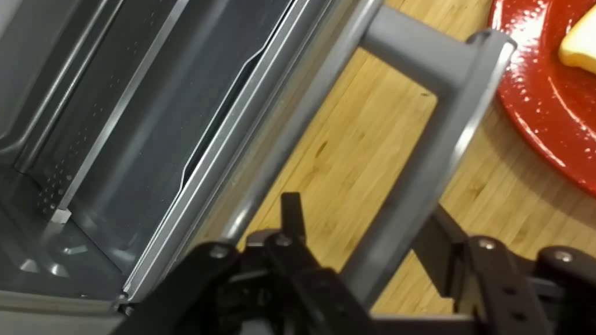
Range to the surface at (x=270, y=38) (inches)? Tell me briefly. It's about 11.8 inches away.
Measure how far the surface at (x=270, y=38) and the surface at (x=353, y=64) are from each other. (Unit: inches) Tell me briefly. My estimate is 4.0 inches.
Is the surface at (x=520, y=251) in front of the surface at (x=141, y=21), as seen from the camera? Yes.
